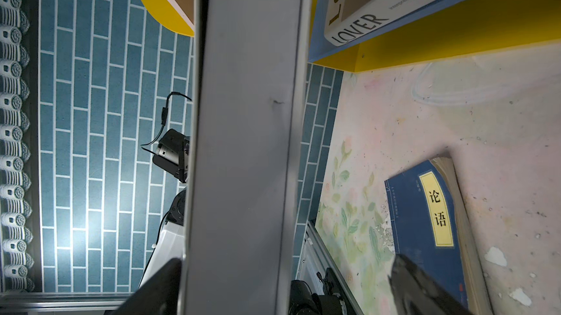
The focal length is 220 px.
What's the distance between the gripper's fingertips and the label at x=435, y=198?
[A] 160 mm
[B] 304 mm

[B]

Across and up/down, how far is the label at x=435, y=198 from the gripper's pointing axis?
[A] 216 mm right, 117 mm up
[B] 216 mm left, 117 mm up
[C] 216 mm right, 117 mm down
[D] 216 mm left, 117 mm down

[C]

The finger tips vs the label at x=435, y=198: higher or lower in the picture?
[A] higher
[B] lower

[B]

